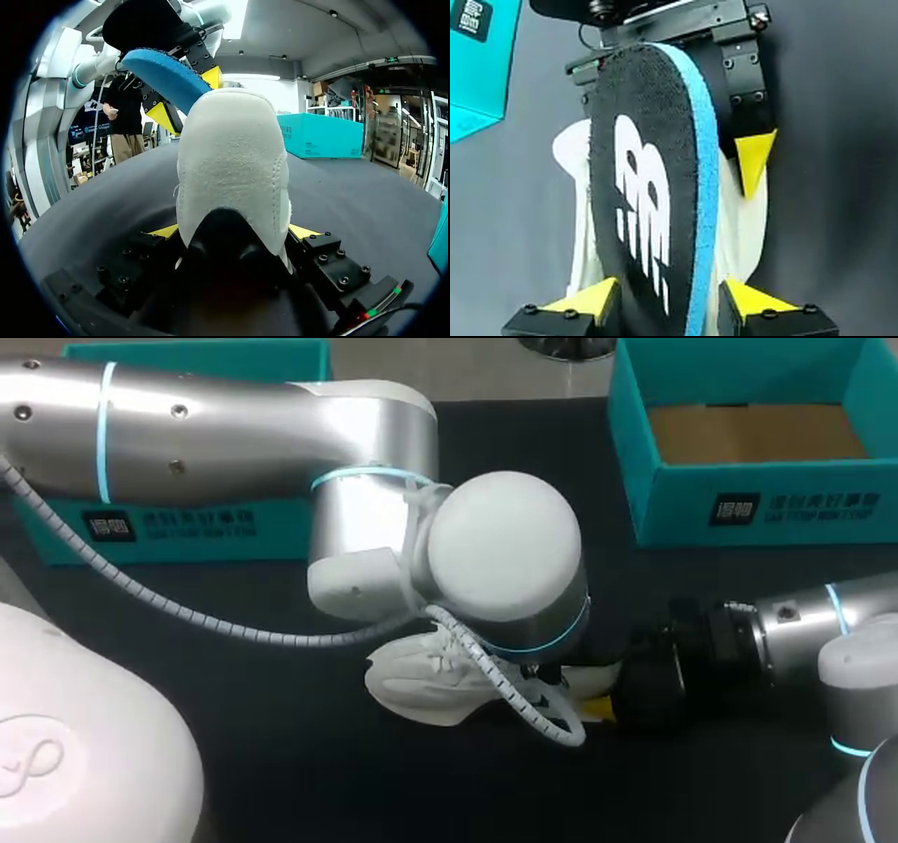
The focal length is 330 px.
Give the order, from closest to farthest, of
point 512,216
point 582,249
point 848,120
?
point 582,249 < point 848,120 < point 512,216

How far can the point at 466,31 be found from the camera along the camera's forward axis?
0.919 feet

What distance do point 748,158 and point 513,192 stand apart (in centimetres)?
24.9

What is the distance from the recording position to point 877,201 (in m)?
0.170

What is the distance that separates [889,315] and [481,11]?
0.476 meters

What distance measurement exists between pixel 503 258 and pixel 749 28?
318mm

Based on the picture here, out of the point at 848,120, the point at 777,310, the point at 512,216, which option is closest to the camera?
the point at 777,310

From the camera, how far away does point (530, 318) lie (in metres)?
0.079

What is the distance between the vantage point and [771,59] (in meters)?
0.210

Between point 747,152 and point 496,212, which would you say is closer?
point 747,152

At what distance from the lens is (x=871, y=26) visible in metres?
0.180

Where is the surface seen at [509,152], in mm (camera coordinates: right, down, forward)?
(-177, -15, 317)

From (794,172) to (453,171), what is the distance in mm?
420

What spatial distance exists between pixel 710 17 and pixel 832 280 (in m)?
0.169

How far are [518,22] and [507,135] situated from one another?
155mm

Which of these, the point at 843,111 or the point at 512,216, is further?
the point at 512,216

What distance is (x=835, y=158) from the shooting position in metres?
0.185

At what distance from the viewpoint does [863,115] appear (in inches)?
7.06

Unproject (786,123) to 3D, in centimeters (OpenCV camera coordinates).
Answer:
(7.3, -2.9, 20.1)

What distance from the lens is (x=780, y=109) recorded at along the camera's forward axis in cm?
20.4

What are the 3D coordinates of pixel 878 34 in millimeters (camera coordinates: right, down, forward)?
(142, -91, 177)

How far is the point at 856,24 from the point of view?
18.5 cm

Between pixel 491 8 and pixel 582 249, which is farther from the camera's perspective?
pixel 491 8
